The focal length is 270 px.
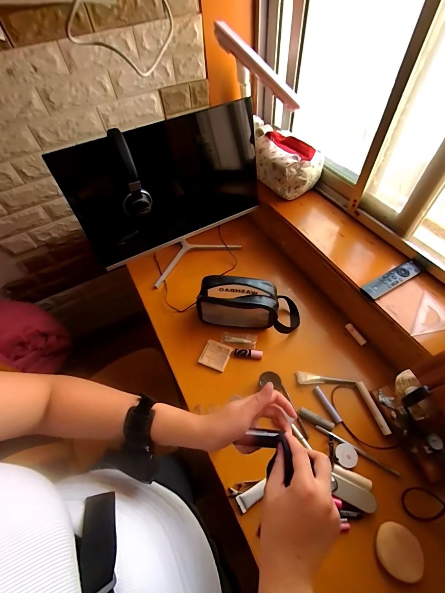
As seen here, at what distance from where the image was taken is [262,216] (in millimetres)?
894

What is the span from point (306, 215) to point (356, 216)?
141mm

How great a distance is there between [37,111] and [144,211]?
0.441 metres

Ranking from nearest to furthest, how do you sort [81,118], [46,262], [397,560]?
1. [397,560]
2. [81,118]
3. [46,262]

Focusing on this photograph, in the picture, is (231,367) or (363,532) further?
(231,367)

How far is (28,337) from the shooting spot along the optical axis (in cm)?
90.7

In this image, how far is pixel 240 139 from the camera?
124.1cm

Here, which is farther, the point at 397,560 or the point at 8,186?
the point at 8,186

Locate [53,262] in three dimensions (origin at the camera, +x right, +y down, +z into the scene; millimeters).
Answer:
(-677, -136, 1066)

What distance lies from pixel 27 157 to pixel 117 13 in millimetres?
452

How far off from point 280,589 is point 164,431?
192mm

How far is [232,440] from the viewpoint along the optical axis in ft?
1.120

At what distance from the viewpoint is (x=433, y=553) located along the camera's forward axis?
460mm

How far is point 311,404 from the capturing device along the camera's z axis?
2.027 feet

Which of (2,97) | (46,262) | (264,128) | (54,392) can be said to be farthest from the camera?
(46,262)

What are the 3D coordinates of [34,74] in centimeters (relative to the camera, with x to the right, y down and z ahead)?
(-48.1, -57.1, 68.3)

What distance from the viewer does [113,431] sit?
355 millimetres

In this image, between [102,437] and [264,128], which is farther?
[264,128]

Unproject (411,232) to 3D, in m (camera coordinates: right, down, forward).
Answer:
(0.478, -0.163, 0.674)

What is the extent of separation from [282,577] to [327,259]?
2.087 ft

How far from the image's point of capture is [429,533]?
0.476 meters

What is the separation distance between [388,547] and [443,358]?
0.345 meters

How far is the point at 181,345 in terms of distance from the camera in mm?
732
